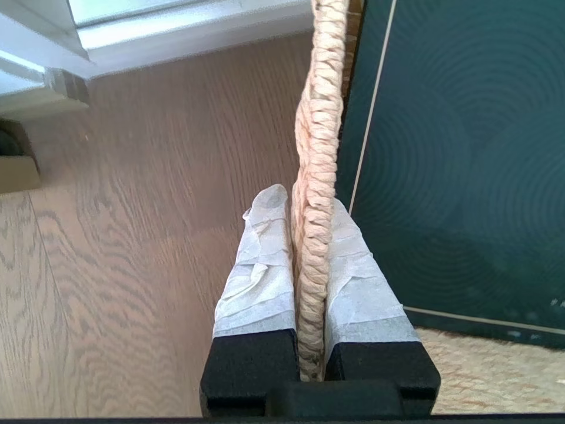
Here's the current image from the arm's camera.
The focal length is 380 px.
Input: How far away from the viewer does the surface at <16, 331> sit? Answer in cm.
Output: 53.7
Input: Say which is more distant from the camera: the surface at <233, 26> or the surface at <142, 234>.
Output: surface at <142, 234>
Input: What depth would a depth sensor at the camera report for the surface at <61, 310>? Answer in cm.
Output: 54.0
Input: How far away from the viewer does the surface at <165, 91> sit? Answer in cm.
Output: 50.4
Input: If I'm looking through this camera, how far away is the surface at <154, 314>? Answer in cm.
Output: 55.7
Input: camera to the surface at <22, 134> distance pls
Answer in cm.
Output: 49.1
